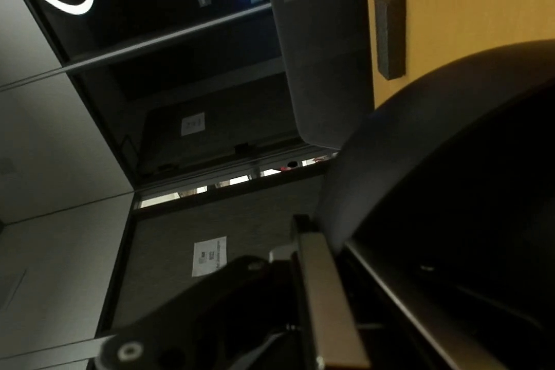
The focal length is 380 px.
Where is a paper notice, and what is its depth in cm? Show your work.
Position in the image: (209, 256)
Endpoints: (193, 260), (226, 252)
Apparent size = √((226 − 193)² + (260 − 252)²) = 34 px
Physical size ≈ 22.0 cm
Depth = focal length × physical size ÷ apparent size = 380 × 22.0 ÷ 34 = 245.9 cm
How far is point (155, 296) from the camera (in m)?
2.293
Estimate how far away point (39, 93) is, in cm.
246.6
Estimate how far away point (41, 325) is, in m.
2.268
